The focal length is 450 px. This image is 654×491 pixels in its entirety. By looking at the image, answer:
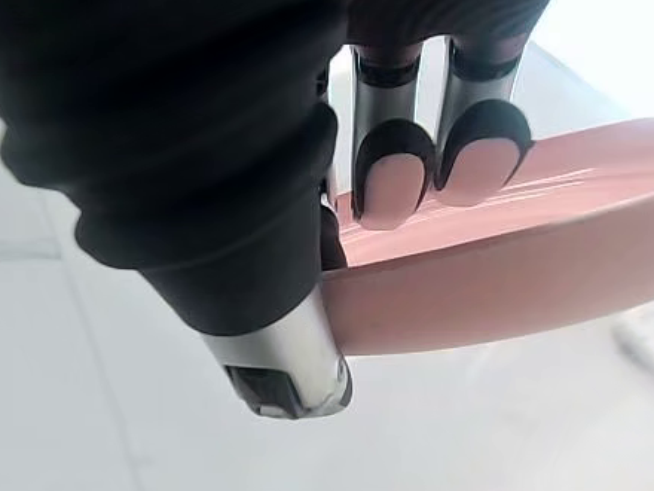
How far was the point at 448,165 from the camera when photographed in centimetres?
12.6

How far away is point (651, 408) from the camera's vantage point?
1.514 ft

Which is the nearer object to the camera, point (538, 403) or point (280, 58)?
point (280, 58)

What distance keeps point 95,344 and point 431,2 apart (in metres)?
0.48

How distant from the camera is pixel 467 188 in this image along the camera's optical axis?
13.3cm

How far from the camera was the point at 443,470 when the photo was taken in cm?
43.1

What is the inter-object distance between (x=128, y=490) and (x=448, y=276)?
430 mm

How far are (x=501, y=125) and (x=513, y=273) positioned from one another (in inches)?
1.99

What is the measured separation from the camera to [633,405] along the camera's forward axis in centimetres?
46.3

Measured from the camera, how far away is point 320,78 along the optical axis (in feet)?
0.23

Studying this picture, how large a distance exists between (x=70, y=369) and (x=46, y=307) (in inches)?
3.14

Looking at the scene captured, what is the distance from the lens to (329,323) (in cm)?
9.2

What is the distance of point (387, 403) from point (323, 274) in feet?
1.34

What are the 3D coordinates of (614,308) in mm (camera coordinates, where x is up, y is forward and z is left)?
(-13, 98, -60)

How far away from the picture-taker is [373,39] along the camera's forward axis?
3.46 inches

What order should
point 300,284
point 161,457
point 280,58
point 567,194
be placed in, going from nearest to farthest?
point 280,58 < point 300,284 < point 567,194 < point 161,457

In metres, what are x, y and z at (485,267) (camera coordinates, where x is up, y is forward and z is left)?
(-0.004, 0.084, -0.028)

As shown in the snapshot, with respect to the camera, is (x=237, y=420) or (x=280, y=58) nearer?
(x=280, y=58)

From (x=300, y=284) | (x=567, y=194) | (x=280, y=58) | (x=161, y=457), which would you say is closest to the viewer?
(x=280, y=58)

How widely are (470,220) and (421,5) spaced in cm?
16.2

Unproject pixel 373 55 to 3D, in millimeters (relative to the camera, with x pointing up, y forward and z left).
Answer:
(41, 102, -10)

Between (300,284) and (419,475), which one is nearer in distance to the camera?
(300,284)

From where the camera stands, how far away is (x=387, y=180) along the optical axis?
0.389 ft
